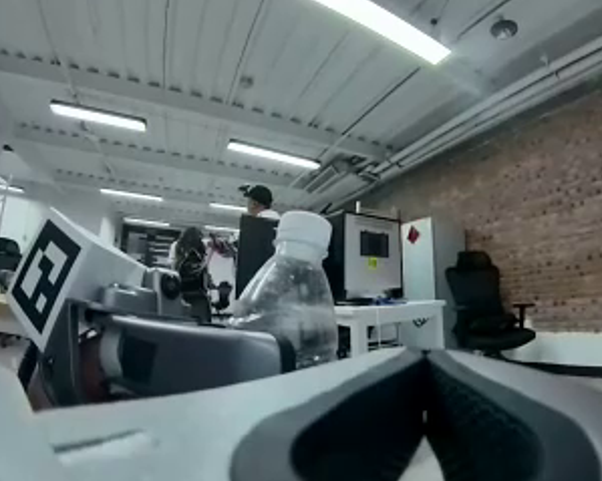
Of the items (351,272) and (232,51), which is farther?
(232,51)

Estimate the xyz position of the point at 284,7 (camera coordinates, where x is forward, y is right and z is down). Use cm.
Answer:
(209.8, -26.5, -180.1)

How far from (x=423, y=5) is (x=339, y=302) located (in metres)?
2.222

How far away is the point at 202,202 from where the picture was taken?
6.479 meters

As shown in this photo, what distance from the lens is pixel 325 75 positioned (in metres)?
2.879

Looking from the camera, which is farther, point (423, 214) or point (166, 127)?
point (166, 127)

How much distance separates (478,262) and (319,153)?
313.5 centimetres

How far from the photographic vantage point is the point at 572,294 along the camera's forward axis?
1800 mm

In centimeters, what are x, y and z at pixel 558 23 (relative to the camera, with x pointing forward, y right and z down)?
(147.7, 196.0, -182.8)

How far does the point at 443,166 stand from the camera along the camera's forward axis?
133.88 inches

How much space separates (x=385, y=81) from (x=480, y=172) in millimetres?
1445

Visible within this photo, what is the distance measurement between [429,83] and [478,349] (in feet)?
8.602

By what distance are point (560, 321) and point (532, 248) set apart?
71.2 centimetres

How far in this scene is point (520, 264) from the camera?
2314 millimetres

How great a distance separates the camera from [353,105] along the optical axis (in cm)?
335.8

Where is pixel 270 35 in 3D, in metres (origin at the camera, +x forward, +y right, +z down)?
(2.428, -0.381, -1.748)

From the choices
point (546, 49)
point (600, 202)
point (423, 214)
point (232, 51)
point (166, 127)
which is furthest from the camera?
point (166, 127)

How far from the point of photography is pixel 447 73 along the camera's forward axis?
2240mm

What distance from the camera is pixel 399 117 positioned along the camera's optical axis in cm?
346.3

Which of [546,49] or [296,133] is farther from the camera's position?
[296,133]

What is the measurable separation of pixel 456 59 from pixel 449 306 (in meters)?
2.412

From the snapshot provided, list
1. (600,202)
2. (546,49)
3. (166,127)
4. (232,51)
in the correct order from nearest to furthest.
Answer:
(600,202) < (546,49) < (232,51) < (166,127)

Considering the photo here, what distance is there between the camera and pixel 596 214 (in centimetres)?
160.1
